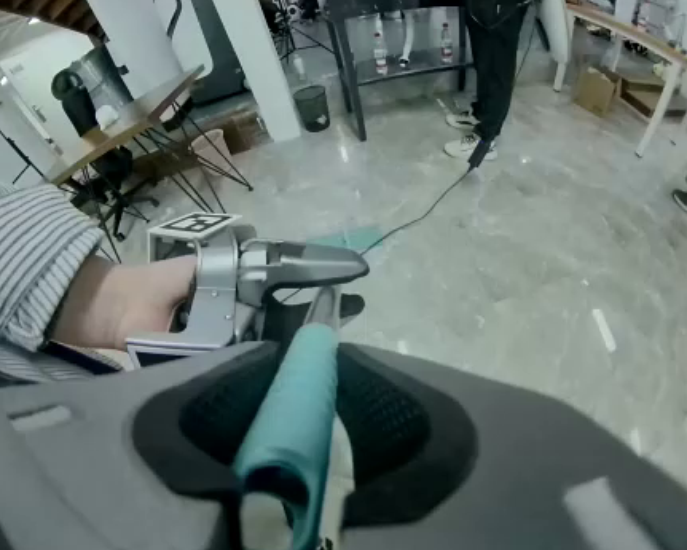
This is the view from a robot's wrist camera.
Query: closer to camera: pixel (346, 133) or pixel (343, 184)?
Result: pixel (343, 184)
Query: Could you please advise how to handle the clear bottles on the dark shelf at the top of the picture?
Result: Gently, keeping them upright
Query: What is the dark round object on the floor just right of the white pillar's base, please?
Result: A black waste bin
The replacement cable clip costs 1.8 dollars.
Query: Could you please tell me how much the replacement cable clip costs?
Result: 1.8 dollars
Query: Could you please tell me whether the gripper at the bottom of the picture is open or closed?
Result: The gripper looks closed around the object between its jaws.
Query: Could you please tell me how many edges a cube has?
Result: Twelve edges
Query: I'd like the distance from the camera to the teal end grip at pixel (303, 369). Give it in cm. Just the number.
Result: 10.5
Query: Pixel (220, 82) closer than 80 cm to the lens?
Result: no
